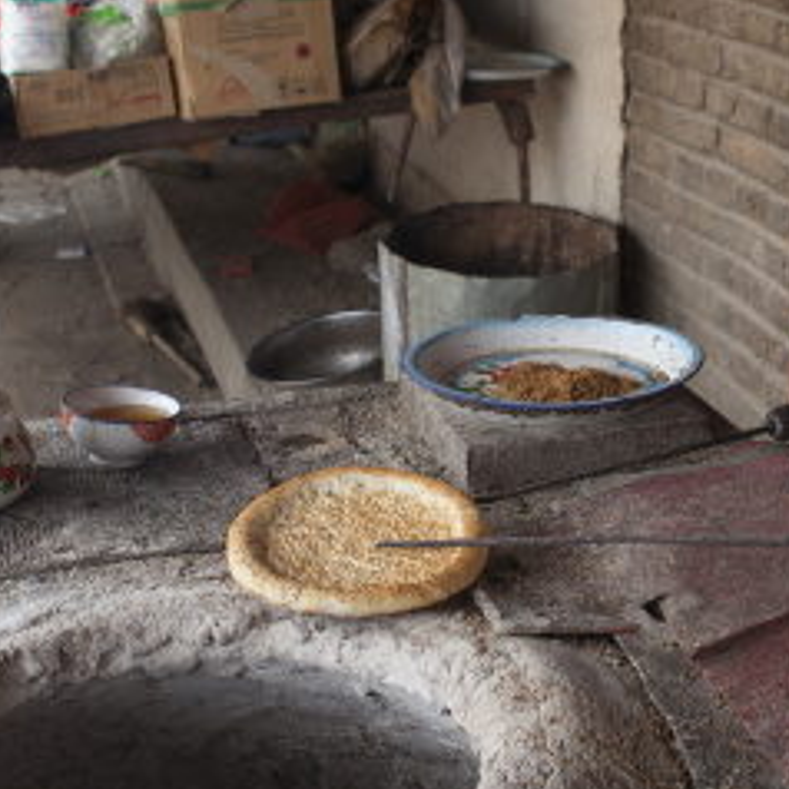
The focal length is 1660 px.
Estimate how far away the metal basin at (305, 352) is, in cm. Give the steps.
Endpoints: (246, 359), (381, 345)
Physical size ≈ 40.7 cm
Apparent size = √((381 - 246)² + (359 - 345)²) = 136 px
Distance = focal length × physical size / apparent size = 1660 × 40.7 / 136 = 496.8 cm
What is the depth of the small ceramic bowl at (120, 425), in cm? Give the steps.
Endpoints: (60, 413), (180, 413)
Physical size ≈ 19.8 cm
Apparent size = 180 - 60 = 120 px
Distance = focal length × physical size / apparent size = 1660 × 19.8 / 120 = 273.9 cm
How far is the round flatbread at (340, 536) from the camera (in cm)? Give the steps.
Endpoints: (226, 556), (488, 556)
Physical size ≈ 37.4 cm
Apparent size = 488 - 226 = 262 px
Distance = focal length × physical size / apparent size = 1660 × 37.4 / 262 = 237.0 cm
